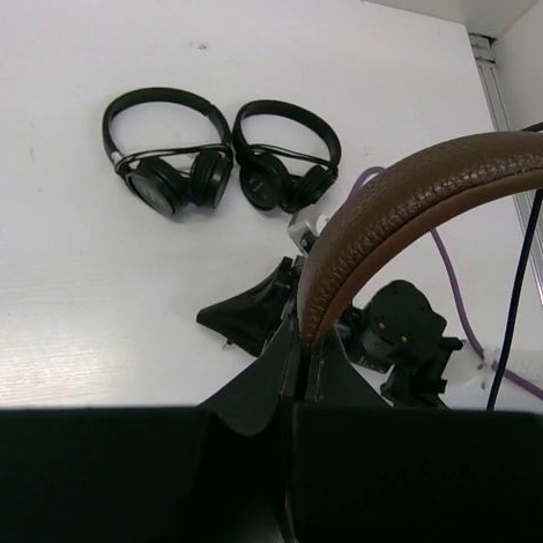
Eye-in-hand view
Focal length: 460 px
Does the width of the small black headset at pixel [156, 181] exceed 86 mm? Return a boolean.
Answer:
True
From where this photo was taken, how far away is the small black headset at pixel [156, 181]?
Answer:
480 mm
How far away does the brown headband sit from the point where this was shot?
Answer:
105 mm
